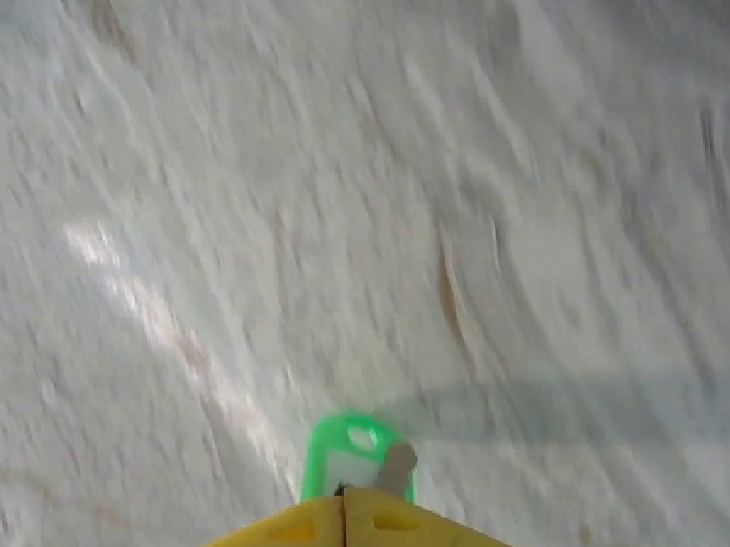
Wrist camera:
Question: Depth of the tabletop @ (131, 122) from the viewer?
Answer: 13.8 cm

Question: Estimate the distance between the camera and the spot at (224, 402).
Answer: 14.4 cm

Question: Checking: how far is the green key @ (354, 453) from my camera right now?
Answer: 13.8 cm

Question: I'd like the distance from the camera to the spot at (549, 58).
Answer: 12.8 cm

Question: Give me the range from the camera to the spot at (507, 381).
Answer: 13.6 cm

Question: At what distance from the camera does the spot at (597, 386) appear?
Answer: 13.4 cm

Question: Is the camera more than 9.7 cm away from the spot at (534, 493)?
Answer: yes

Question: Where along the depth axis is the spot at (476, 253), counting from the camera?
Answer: 13.4 cm

